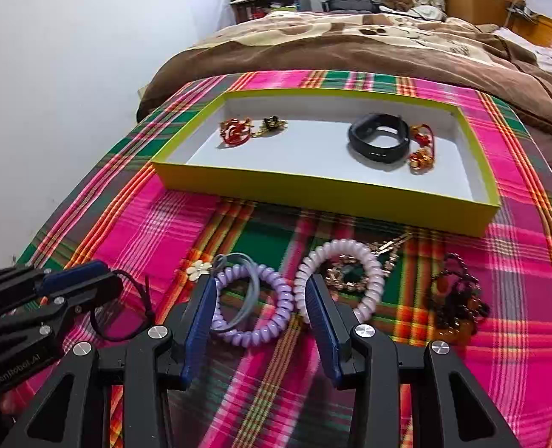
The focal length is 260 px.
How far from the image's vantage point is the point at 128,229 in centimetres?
20.9

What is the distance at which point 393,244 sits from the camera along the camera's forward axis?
15.5 centimetres

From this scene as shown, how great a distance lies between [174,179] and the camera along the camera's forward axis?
21.6 centimetres

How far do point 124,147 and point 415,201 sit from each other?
35.8cm

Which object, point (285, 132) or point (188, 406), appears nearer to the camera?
point (188, 406)

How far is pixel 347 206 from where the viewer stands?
17.3 cm

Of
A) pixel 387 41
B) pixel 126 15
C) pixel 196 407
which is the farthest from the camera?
pixel 126 15

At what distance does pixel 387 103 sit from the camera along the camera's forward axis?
23.9cm

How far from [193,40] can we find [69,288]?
224.0cm

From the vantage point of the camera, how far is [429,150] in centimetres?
20.1

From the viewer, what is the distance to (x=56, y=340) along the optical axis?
0.087m

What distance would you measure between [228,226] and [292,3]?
9.084 feet

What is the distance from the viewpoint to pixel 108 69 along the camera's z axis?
43.42 inches

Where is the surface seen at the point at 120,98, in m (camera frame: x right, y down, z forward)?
(-0.941, -0.767, 1.252)

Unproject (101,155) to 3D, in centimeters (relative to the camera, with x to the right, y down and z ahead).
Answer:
(-101.4, -40.0, 124.5)

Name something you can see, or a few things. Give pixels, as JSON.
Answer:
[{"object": "purple coil bracelet", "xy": [250, 303]}, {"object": "pink coil bracelet", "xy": [339, 271]}]

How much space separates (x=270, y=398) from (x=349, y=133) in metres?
0.214

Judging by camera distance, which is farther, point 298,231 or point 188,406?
point 298,231
